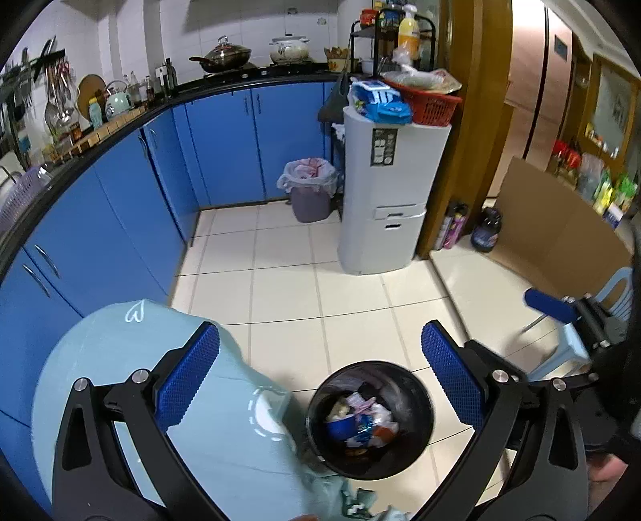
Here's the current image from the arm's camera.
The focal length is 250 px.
[INFO] the surface at (168, 99) to the surface at (448, 297) straight line: 199.6 cm.
[INFO] camera distance difference the surface at (360, 278) vs the surface at (369, 105): 51.6 cm.
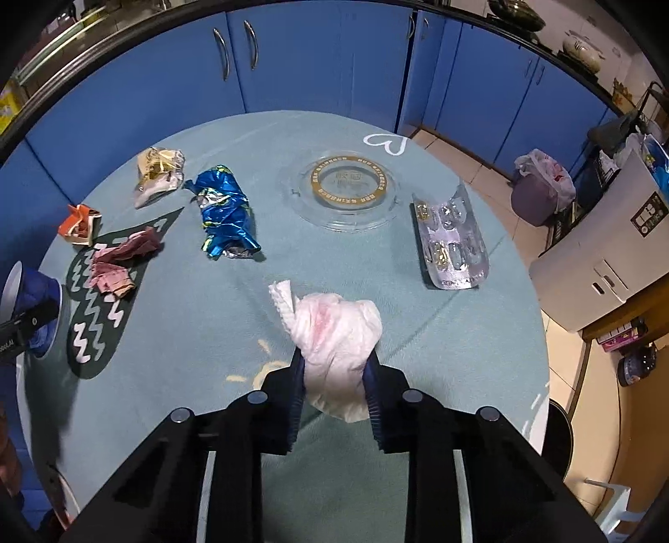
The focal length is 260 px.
[INFO] the surface at (224, 159) to the surface at (367, 369) straight line: 22.4 cm.
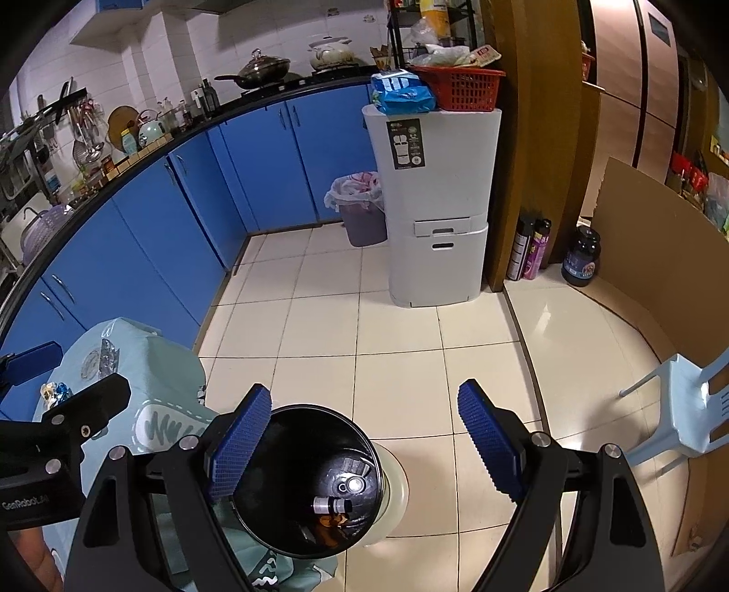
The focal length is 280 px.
[INFO] the surface at (341, 175) to the surface at (333, 235) straight line: 32.6 cm.
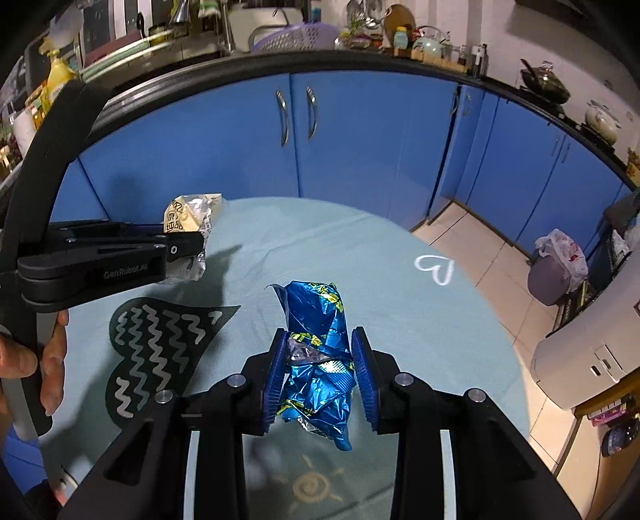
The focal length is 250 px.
[INFO] the surface at (513, 392) to the surface at (459, 150) straight line: 114.1 cm.
